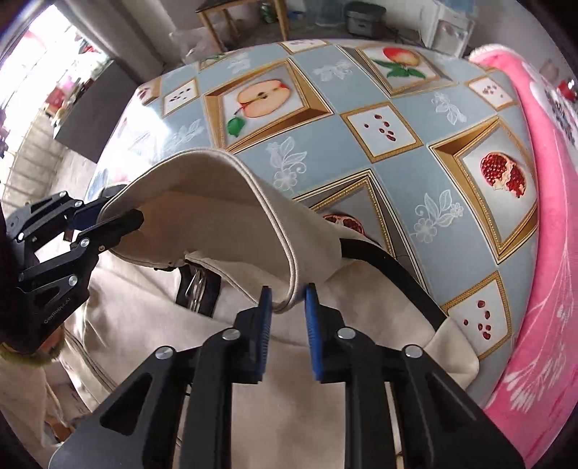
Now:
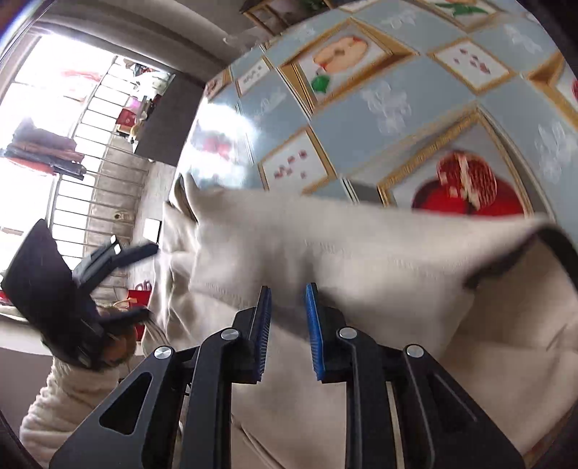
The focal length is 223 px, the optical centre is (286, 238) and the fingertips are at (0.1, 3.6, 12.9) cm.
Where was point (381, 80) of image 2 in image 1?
[289, 134]
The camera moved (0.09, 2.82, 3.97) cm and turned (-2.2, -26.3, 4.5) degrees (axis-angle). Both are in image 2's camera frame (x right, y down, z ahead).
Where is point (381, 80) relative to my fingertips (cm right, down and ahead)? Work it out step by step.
Same point in image 1: (289, 134)
Lens distortion: too large to triangulate
Estimated depth ≈ 16.6 cm
Right of the camera ≈ 9.5 cm
Down from the camera ≈ -15.9 cm
Offset = (right, down, depth) - fingertips = (9.5, -15.9, 16.6) - (0.1, 3.6, 12.9) = (9.4, -19.5, 3.7) cm
Between the fingers? no
